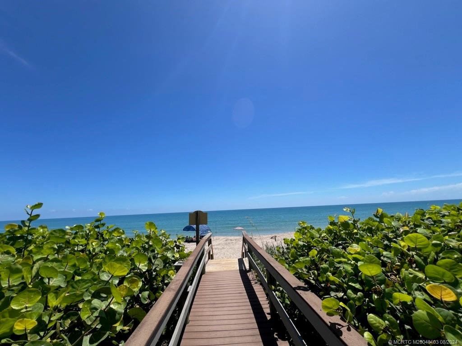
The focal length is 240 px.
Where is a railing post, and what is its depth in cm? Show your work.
Pixel: (270, 287)
Opposite edges: (267, 269), (274, 321)
Span in pixels = sqrt((274 - 267)^2 + (321 - 269)^2) = 52 px
True span: about 66.4 cm
Distance from the camera = focal length * true span / span in pixels = 240 * 66.4 / 52 = 306.5 cm
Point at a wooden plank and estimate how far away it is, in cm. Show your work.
Pixel: (225, 333)
Opposite edges: (183, 335), (270, 331)
Span in pixels = sqrt((270 - 183)^2 + (335 - 331)^2) = 87 px
True span: about 102.9 cm
Distance from the camera = focal length * true span / span in pixels = 240 * 102.9 / 87 = 283.9 cm
